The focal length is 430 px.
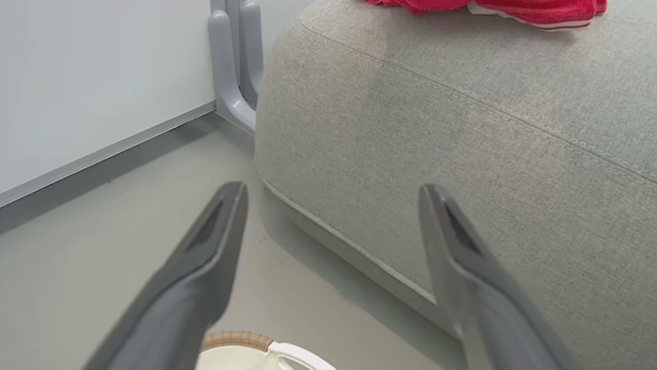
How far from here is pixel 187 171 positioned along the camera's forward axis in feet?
2.364

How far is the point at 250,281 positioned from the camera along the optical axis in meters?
0.576

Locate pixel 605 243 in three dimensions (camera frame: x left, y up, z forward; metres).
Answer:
(-0.208, -0.043, 0.321)

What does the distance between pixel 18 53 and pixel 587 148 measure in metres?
0.593

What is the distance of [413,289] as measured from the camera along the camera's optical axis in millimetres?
467

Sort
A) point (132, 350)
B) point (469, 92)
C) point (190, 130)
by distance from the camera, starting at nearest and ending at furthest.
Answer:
point (132, 350) → point (469, 92) → point (190, 130)

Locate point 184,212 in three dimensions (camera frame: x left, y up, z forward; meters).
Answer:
(0.221, -0.042, 0.654)

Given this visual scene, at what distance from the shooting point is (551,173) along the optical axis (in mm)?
332

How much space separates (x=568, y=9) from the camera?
37.2cm

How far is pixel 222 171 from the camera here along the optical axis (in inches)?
28.67

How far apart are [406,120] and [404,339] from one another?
0.294 meters

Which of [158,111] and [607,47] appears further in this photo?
[158,111]

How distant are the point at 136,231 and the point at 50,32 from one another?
0.284 meters

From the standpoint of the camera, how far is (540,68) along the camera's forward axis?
1.199 feet

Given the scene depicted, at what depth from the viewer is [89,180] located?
2.231 feet

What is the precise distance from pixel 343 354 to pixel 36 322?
0.370m

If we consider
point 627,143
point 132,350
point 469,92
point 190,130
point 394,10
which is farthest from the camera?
point 190,130

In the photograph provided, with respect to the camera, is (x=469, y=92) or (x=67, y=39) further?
(x=67, y=39)

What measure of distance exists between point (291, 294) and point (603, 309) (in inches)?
13.99

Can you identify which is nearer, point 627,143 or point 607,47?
point 627,143

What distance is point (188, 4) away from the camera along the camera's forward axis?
62.6 centimetres

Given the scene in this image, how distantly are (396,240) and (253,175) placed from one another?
14.00 inches

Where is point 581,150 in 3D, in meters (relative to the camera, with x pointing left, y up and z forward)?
(-0.193, 0.027, 0.326)
